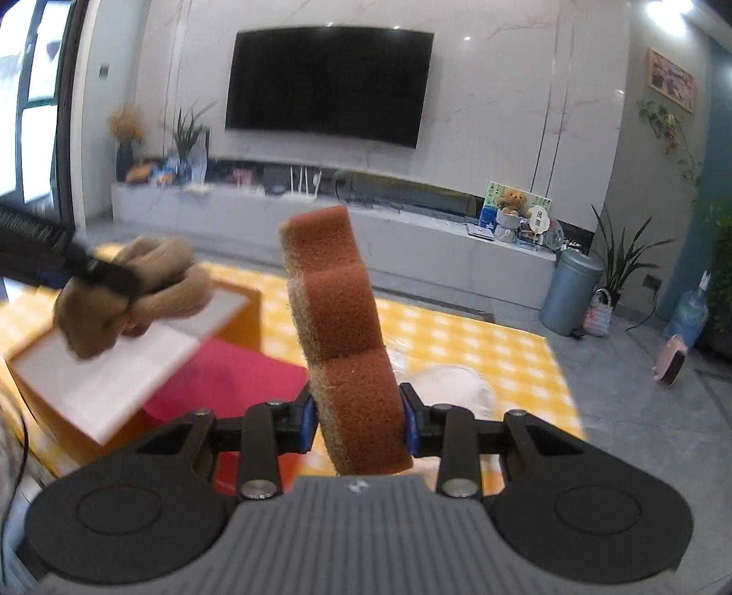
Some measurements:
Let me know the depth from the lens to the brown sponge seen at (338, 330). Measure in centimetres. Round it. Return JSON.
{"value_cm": 12}
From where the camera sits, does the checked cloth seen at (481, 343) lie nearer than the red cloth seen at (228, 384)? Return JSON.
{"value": false}
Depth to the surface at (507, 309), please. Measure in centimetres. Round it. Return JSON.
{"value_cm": 163}
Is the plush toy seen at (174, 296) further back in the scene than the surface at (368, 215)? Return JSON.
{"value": false}
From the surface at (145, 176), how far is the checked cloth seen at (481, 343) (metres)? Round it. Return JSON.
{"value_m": 2.41}
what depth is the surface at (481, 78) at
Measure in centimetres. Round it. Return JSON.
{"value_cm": 143}
